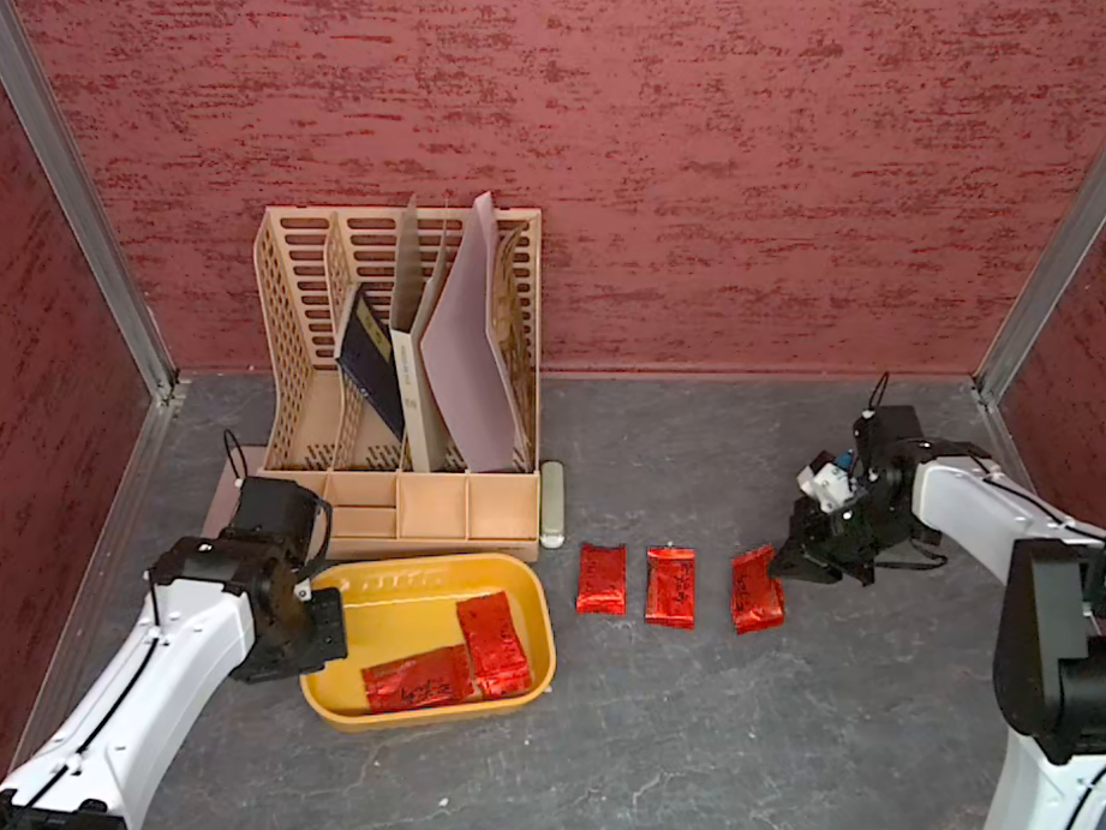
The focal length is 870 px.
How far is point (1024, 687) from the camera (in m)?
0.558
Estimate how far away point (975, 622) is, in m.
1.002
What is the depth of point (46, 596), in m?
1.007
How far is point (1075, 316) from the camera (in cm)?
109.7
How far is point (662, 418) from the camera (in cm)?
119.9
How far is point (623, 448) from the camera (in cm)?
116.3
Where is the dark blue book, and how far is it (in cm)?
(366, 351), 101.5 cm
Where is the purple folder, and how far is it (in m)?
(465, 350), 0.965 m
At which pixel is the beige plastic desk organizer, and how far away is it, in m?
(405, 342), 0.855 m
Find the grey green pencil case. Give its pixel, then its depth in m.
(551, 527), 1.036 m
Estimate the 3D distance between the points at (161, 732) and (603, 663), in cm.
55.0
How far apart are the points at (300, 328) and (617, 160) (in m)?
0.465
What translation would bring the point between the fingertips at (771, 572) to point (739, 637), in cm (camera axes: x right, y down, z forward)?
-3.8, 7.2, -0.8
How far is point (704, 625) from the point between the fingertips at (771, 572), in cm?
9.7
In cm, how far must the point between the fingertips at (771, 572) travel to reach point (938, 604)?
20.9
